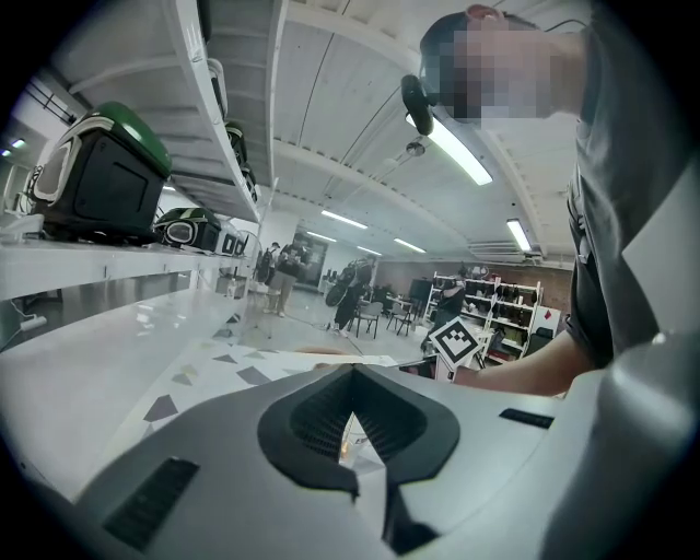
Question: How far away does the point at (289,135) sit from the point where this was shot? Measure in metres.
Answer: The estimated depth of the point at (289,135) from the camera is 1.89 meters.

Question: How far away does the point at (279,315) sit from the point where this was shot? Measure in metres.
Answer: The estimated depth of the point at (279,315) from the camera is 3.17 meters.

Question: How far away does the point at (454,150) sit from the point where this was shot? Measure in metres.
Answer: The estimated depth of the point at (454,150) from the camera is 1.20 meters.

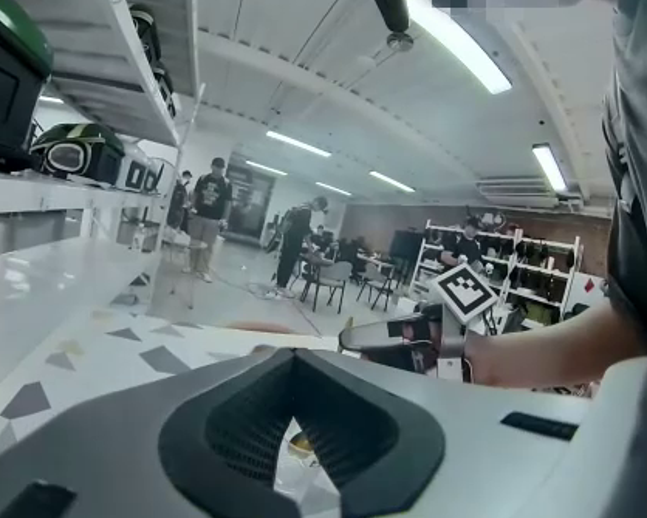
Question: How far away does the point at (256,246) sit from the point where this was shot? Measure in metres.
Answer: The estimated depth of the point at (256,246) from the camera is 4.50 meters.

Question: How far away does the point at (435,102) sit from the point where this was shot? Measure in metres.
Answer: The estimated depth of the point at (435,102) from the camera is 2.31 meters.

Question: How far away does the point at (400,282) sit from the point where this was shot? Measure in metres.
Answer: The estimated depth of the point at (400,282) from the camera is 4.78 meters.

